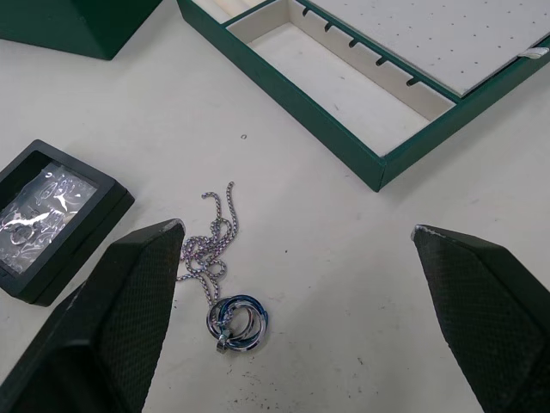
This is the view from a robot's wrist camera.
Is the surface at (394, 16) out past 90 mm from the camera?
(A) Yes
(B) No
A
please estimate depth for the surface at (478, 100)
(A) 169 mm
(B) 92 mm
A
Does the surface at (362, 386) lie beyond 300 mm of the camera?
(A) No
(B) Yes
A
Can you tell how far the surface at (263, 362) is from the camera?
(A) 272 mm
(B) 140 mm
B
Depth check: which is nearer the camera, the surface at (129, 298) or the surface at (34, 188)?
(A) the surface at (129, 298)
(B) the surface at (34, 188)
A
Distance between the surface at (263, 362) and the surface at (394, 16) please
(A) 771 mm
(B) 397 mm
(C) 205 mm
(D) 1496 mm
C
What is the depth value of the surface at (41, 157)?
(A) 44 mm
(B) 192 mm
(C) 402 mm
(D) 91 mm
B
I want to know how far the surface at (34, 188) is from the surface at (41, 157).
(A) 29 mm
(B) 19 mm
B
